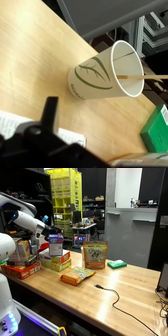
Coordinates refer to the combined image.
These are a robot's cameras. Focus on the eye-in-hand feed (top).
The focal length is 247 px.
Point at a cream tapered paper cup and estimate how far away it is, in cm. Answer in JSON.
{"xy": [91, 77], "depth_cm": 38.1}
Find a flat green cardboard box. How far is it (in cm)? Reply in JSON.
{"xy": [157, 133], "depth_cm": 56.7}
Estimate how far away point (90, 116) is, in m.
0.451
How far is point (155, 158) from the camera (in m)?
0.408
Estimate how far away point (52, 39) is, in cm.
42.9
